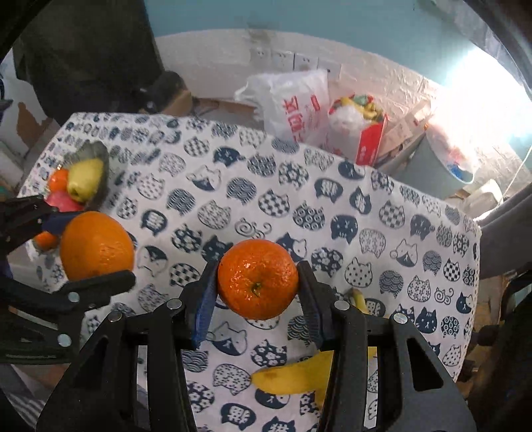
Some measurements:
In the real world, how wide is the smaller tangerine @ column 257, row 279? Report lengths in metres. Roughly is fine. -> 0.04 metres.
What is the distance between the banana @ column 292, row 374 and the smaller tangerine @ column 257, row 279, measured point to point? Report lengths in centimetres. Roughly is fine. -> 14 centimetres.
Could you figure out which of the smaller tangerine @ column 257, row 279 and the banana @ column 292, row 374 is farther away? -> The banana.
